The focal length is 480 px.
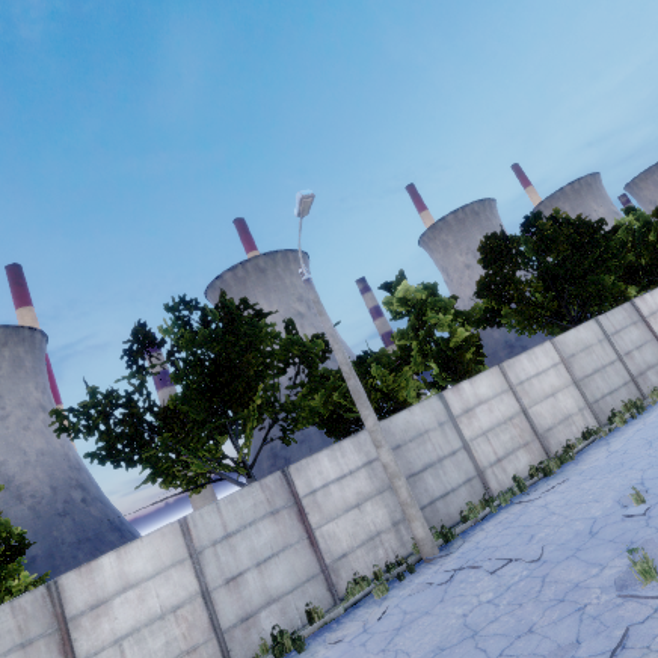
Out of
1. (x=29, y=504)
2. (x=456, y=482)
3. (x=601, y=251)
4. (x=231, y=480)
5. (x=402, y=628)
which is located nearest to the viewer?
(x=402, y=628)

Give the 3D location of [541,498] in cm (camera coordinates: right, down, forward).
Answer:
(598, 470, 1362)

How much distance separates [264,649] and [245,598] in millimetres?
1209

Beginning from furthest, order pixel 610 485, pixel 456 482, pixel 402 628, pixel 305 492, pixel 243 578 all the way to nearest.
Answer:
pixel 456 482 > pixel 305 492 > pixel 243 578 > pixel 610 485 > pixel 402 628

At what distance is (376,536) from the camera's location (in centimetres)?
1436

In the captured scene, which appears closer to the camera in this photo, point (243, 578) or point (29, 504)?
point (243, 578)

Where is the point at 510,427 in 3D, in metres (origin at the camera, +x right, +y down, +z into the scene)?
(6.43, 3.41, 16.89)

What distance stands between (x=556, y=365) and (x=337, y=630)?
12184mm

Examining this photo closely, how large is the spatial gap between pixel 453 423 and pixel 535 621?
8.57m

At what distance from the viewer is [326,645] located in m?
11.2

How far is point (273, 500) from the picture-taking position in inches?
548

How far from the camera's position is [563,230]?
2194 centimetres

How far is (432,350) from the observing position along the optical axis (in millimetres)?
19844

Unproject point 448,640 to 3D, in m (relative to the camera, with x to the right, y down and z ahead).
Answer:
(2.11, 5.32, 8.69)

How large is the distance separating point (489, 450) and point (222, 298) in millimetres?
10719

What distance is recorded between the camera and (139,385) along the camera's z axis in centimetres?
1766

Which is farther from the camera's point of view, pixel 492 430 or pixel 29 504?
pixel 29 504

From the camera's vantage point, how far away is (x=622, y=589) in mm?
7461

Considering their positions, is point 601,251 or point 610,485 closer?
point 610,485

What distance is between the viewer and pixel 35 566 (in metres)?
70.4

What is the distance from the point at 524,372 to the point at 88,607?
48.8ft

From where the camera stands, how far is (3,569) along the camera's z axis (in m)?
15.9

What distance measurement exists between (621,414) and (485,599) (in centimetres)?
1075
